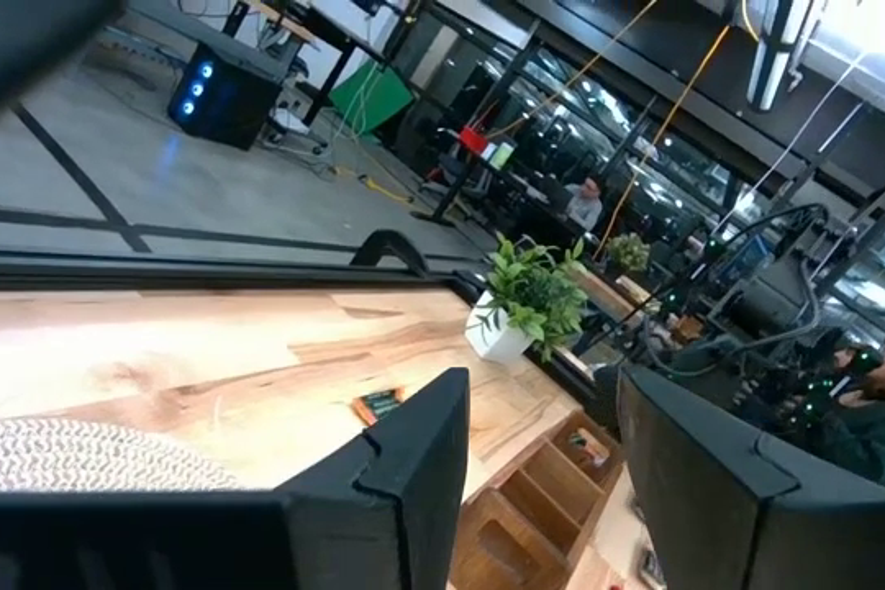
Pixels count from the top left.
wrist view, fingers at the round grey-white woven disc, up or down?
Down.
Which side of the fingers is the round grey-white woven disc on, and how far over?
21.6 cm left.
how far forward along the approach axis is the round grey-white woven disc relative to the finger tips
9.9 cm.
